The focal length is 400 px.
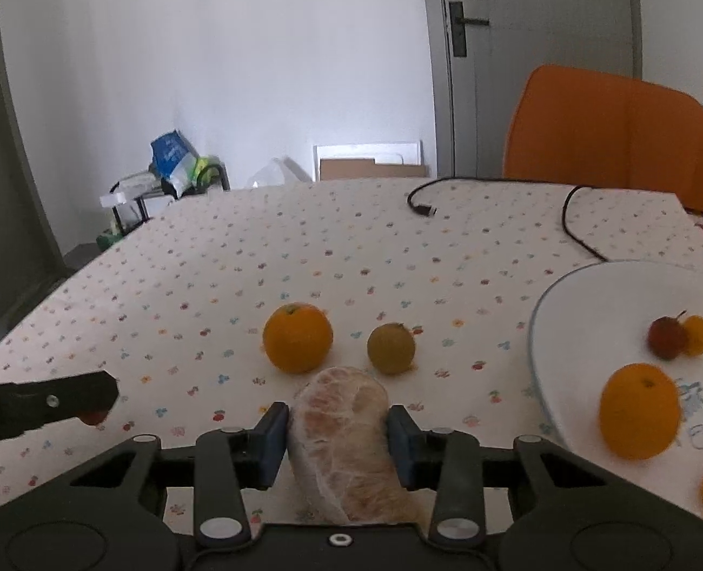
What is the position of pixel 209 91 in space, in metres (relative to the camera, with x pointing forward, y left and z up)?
(1.653, 0.653, 0.917)

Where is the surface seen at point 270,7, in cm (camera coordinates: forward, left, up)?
(139.6, 32.9, 119.0)

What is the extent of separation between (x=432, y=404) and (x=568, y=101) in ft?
1.979

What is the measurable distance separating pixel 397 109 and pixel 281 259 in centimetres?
142.6

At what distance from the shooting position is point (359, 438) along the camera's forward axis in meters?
0.112

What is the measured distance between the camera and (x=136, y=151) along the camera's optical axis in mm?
1891

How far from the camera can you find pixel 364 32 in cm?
140.2

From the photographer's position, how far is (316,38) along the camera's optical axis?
1.447 metres

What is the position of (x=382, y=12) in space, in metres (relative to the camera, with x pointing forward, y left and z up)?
(1.340, -0.127, 1.092)

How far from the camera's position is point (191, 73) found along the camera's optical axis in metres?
1.615

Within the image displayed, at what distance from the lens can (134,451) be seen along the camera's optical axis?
76 millimetres

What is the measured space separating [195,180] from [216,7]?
83.3cm

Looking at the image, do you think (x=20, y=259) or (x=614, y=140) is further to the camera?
(x=20, y=259)

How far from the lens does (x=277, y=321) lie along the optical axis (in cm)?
21.8

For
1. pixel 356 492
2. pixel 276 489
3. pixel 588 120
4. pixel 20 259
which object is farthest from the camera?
pixel 20 259

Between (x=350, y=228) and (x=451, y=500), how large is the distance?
0.335 m

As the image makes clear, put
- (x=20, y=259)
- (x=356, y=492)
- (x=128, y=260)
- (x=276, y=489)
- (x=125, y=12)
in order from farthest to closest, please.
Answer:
(x=20, y=259) → (x=125, y=12) → (x=128, y=260) → (x=276, y=489) → (x=356, y=492)

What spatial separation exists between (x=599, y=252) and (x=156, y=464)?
1.132 feet

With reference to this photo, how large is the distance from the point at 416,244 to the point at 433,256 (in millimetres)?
26

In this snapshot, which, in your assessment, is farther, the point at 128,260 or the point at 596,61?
the point at 596,61

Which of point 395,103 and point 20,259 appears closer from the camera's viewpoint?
point 395,103

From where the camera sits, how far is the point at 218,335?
264 mm

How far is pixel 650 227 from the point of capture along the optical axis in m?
0.344
